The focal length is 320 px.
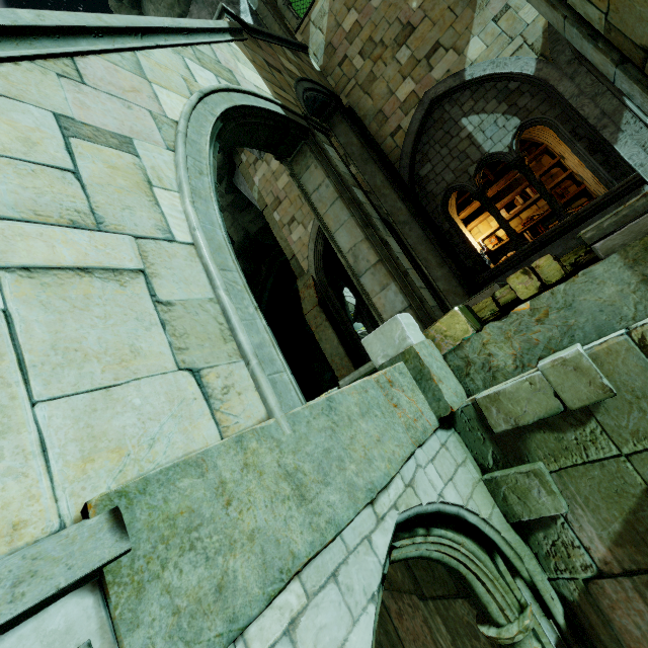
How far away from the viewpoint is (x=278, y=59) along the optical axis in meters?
7.51

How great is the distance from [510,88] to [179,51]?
7226mm

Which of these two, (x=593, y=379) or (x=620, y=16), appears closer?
(x=593, y=379)

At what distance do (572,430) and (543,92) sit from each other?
7.73m

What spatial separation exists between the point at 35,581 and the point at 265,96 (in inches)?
242

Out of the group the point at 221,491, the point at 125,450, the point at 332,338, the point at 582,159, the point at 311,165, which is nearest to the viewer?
the point at 125,450

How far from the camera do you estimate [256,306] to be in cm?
252

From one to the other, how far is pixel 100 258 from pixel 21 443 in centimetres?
107

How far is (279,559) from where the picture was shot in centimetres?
161

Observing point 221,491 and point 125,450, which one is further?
point 221,491

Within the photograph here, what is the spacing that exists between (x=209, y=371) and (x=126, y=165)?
1.74 meters

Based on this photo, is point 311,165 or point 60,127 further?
point 311,165

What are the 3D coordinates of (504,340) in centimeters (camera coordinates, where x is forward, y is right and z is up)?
(341, 190, -18)

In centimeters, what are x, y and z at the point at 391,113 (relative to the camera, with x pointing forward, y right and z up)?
(918, 191, 595)

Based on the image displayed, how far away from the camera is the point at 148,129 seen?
2.86m

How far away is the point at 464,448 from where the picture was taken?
3.56m

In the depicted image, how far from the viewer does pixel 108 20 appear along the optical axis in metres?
3.18

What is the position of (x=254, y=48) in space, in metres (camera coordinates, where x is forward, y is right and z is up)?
(6.63, -1.42, 5.65)

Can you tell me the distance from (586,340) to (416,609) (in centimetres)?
392

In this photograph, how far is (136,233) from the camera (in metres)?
2.17

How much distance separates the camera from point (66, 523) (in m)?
1.23

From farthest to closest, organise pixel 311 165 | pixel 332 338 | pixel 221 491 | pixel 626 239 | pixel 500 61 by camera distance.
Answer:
1. pixel 332 338
2. pixel 500 61
3. pixel 311 165
4. pixel 626 239
5. pixel 221 491

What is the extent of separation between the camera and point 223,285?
2340 mm
